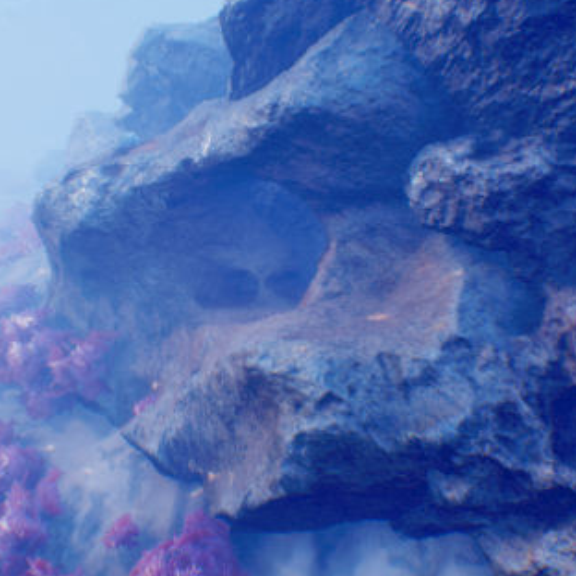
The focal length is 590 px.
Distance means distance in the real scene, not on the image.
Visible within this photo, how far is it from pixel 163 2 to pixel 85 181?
195 ft

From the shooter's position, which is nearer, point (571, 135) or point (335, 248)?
point (571, 135)

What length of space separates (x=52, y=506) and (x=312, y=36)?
22.7ft

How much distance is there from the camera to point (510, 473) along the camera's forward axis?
5471 millimetres

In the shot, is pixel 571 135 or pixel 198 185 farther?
pixel 198 185

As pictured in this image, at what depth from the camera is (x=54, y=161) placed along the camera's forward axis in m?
29.4

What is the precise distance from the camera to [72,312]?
10.0m

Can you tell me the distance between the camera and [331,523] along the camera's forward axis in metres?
6.71

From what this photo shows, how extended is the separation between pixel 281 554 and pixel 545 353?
130 inches

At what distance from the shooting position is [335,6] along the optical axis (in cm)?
732

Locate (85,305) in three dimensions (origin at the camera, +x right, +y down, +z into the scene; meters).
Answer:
(-3.52, 0.28, 9.81)

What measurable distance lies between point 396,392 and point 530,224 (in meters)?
2.08

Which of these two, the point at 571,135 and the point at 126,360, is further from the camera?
the point at 126,360

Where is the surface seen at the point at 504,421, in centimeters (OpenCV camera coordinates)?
(177, 109, 560)

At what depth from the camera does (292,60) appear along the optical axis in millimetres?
8031

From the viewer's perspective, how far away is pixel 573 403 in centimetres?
583

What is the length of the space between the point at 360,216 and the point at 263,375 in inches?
101

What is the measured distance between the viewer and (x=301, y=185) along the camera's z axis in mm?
7766

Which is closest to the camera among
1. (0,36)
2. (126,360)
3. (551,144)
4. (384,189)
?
(551,144)

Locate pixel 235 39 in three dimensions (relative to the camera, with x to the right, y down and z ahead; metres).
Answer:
(-0.78, -3.61, 8.18)

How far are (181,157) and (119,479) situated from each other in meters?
4.48

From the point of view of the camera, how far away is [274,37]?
7.91 meters

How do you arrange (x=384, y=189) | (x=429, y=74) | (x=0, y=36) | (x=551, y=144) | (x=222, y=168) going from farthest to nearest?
(x=0, y=36) → (x=222, y=168) → (x=384, y=189) → (x=429, y=74) → (x=551, y=144)
